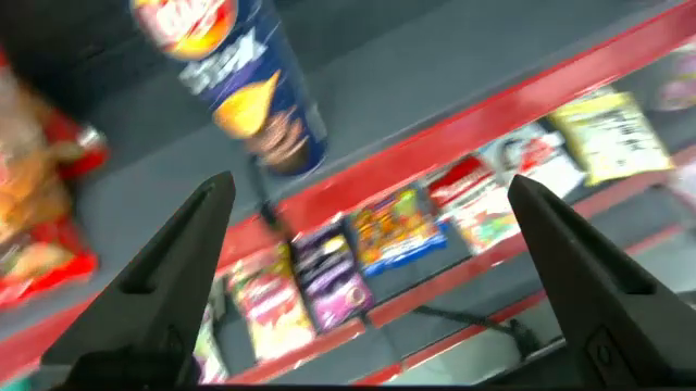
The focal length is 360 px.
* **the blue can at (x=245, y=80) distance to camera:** 24 centimeters
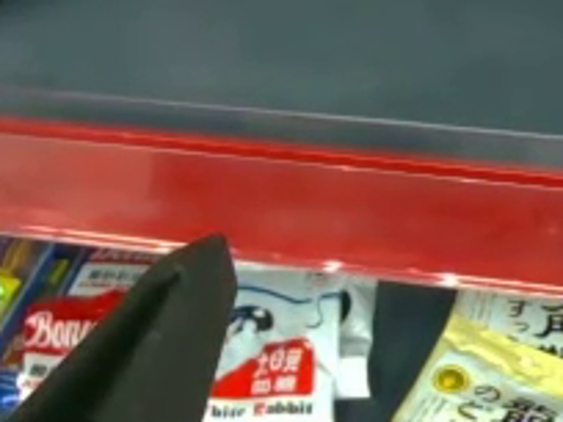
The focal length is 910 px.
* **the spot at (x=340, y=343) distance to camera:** 72 centimeters
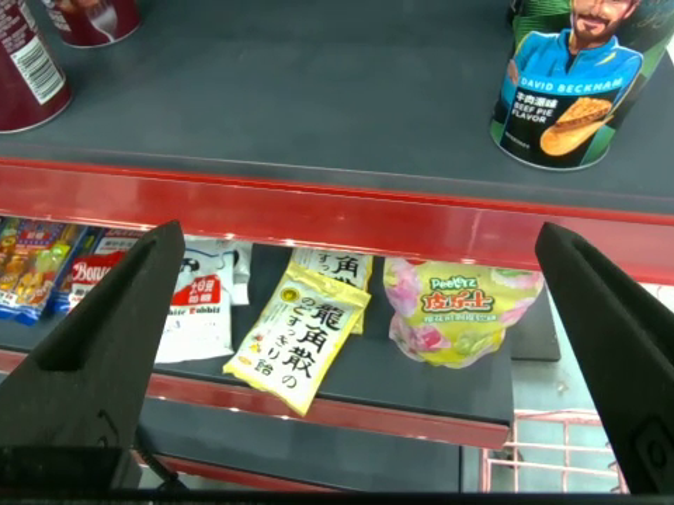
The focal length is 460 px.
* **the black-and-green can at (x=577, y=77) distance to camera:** 21 centimeters
